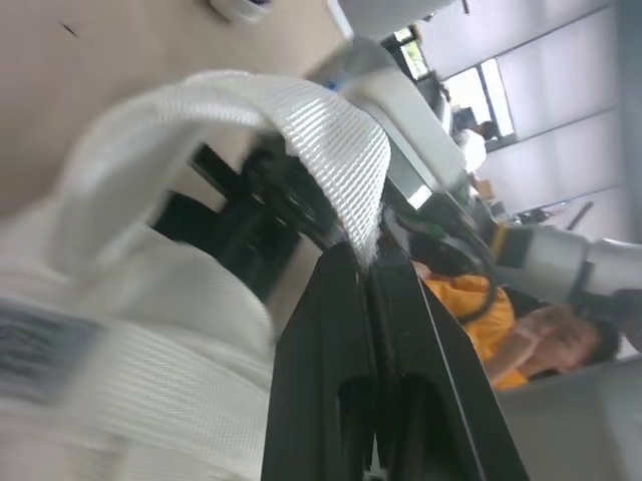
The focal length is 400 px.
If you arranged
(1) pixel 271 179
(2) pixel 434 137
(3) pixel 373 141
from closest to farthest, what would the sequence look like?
(3) pixel 373 141
(2) pixel 434 137
(1) pixel 271 179

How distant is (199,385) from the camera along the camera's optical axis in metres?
0.10

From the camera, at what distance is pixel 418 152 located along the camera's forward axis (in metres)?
0.12

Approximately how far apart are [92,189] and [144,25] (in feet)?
0.55

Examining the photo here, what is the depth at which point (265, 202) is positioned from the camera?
0.17 m

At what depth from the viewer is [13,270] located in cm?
10.0

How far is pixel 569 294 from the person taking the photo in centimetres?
34.0

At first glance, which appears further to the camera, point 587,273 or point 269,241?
point 587,273

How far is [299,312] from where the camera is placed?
71 mm

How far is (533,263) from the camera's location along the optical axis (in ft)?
1.12

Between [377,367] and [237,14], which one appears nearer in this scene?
[377,367]

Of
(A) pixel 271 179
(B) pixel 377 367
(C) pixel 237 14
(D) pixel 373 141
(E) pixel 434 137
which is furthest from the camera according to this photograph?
(C) pixel 237 14

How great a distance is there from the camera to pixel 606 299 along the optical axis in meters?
0.33

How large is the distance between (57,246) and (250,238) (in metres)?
0.08

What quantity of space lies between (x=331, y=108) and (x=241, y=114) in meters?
0.02

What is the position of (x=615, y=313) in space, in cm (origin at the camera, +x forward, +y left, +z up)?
(32.6, -24.3, -6.2)

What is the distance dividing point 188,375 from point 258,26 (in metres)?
0.34

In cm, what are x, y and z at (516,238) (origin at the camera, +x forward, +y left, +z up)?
(34.8, -16.9, 0.0)

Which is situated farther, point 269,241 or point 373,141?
point 269,241

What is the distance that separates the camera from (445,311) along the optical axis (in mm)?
68

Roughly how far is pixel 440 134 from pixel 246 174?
0.09 m

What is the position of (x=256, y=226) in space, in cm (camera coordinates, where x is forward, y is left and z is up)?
(17.4, 3.0, 0.5)

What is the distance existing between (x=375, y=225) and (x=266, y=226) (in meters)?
0.10
